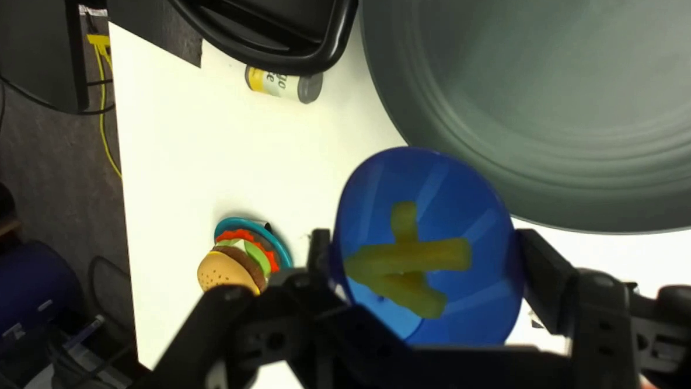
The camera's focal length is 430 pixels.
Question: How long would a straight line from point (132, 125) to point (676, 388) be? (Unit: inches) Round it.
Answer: It's about 18 in.

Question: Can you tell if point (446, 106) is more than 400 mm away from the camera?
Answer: no

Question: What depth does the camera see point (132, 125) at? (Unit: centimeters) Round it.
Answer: Looks like 44 cm.

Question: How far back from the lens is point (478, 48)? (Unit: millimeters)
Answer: About 259 mm.

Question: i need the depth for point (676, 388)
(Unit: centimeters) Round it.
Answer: Roughly 11 cm.

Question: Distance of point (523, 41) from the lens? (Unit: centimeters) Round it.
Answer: 25 cm.

